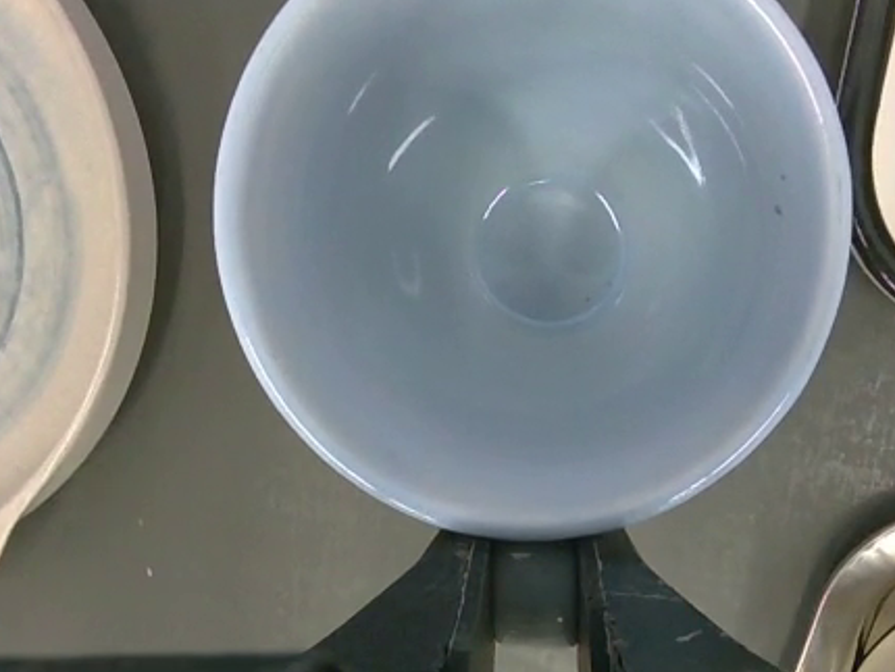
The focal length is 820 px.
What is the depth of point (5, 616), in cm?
23.7
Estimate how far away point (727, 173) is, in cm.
11.7
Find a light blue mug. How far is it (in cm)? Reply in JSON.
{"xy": [533, 202], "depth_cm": 14.8}
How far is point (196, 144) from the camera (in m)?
0.208
